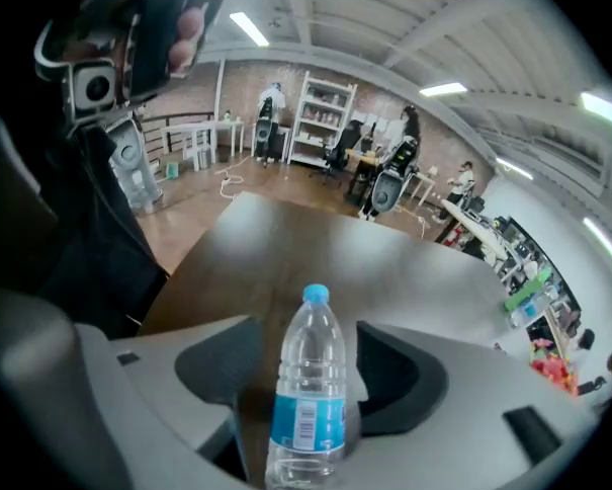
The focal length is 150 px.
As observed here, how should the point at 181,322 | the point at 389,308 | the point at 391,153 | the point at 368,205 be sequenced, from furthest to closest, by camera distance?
the point at 368,205 > the point at 391,153 > the point at 389,308 > the point at 181,322

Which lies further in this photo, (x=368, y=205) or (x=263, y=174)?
(x=263, y=174)

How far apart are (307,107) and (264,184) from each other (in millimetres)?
2194

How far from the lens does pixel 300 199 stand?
2.27 meters

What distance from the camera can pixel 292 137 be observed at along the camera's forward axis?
9.998 feet

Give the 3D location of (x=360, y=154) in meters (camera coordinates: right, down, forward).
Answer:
(0.882, -1.483, 2.195)

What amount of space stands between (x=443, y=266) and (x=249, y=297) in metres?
0.55

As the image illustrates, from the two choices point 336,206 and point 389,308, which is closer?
point 389,308

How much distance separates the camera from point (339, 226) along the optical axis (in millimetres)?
406

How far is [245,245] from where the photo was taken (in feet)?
0.97

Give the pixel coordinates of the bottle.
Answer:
(308, 391)

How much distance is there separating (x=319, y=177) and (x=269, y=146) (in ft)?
4.60

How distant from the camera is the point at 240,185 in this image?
220.2cm

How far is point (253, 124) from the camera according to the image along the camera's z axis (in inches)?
126.14

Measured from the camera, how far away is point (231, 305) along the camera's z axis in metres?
0.21

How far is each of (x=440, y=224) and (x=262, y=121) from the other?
4.74 meters

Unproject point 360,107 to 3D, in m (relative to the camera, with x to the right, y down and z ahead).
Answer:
(1.300, -3.349, 2.850)

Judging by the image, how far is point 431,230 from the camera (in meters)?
2.65
